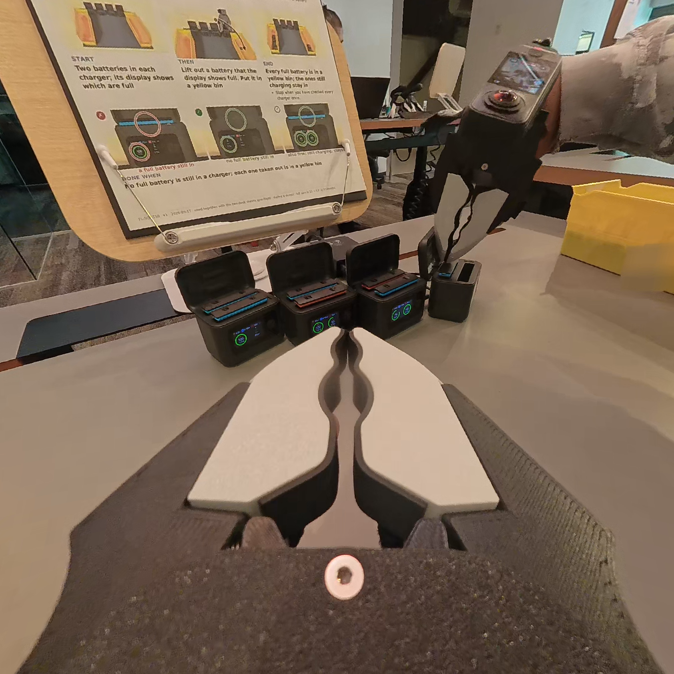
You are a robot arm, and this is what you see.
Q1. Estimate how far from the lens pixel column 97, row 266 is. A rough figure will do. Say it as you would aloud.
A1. two hundred forty-seven centimetres

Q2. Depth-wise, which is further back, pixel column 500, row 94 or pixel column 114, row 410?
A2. pixel column 114, row 410

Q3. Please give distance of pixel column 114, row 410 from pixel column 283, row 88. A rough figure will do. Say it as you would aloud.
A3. thirty-nine centimetres

